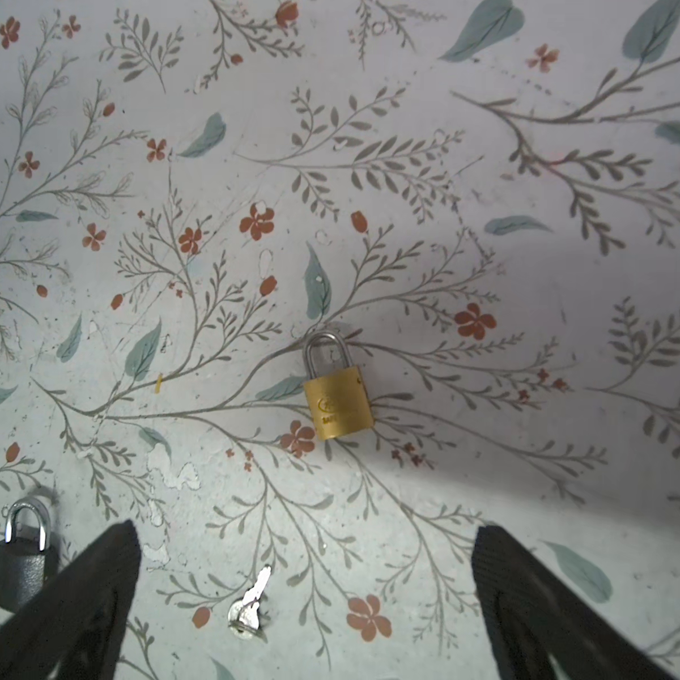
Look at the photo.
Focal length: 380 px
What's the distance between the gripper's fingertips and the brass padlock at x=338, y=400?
67 millimeters.
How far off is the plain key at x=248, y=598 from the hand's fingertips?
103 millimeters.
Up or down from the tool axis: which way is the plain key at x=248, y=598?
Down.
